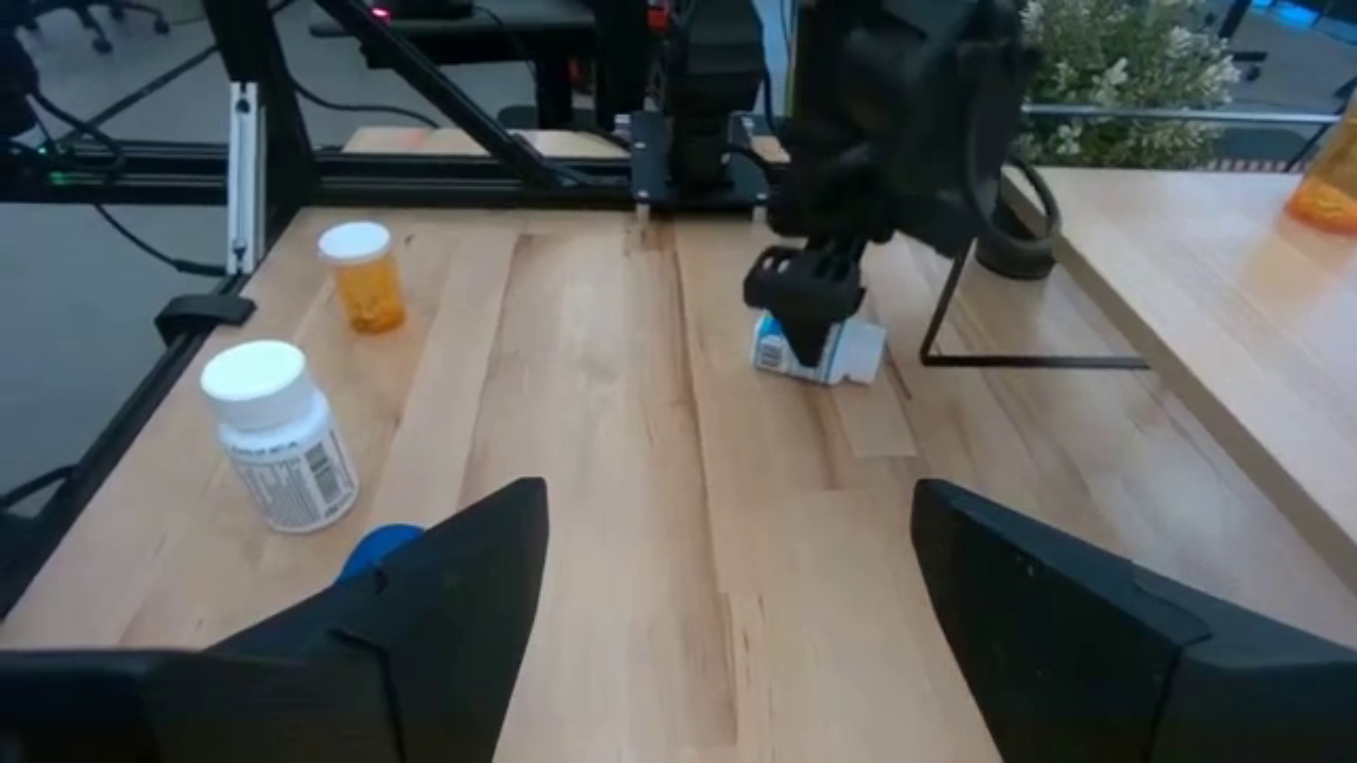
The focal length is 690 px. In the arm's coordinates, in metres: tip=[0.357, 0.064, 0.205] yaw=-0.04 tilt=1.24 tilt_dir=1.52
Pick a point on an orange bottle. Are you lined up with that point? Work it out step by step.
Orange bottle: pixel (1322, 204)
Spot straight below the gripper: below the image
Gap right in the image ≈ 0.328 m
Gap up in the image ≈ 0.263 m
Image right, in the arm's axes = (cos(yaw), sin(yaw)) = (cos(-0.04), sin(-0.04)) = (0.999, -0.040)
Image up, in the arm's axes = (-sin(yaw), cos(yaw)) = (0.040, 0.999)
Move = gap right · image right + gap up · image up = 0.328 · (0.999, -0.040) + 0.263 · (0.040, 0.999) = (0.338, 0.250) m
Target = tip + move = (0.357, 0.064) + (0.338, 0.250) = (0.695, 0.314) m
Length of the move = √(0.338² + 0.250²) = 0.420 m
Lined up (within 0.02 m)? 0.420 ≥ 0.02, so no
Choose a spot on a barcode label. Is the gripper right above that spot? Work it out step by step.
Barcode label: pixel (319, 458)
Spot straight below the gripper: below the image
Gap right in the image ≈ -0.179 m
Gap up in the image ≈ 0.163 m
Image right, in the arm's axes = (cos(yaw), sin(yaw)) = (cos(-0.04), sin(-0.04)) = (0.999, -0.040)
Image up, in the arm's axes = (-sin(yaw), cos(yaw)) = (0.040, 0.999)
Move = gap right · image right + gap up · image up = -0.179 · (0.999, -0.040) + 0.163 · (0.040, 0.999) = (-0.172, 0.170) m
Target = tip + move = (0.357, 0.064) + (-0.172, 0.170) = (0.185, 0.234) m
Length of the move = √((-0.172)² + 0.170²) = 0.242 m
Lined up (within 0.02 m)? 0.242 ≥ 0.02, so no
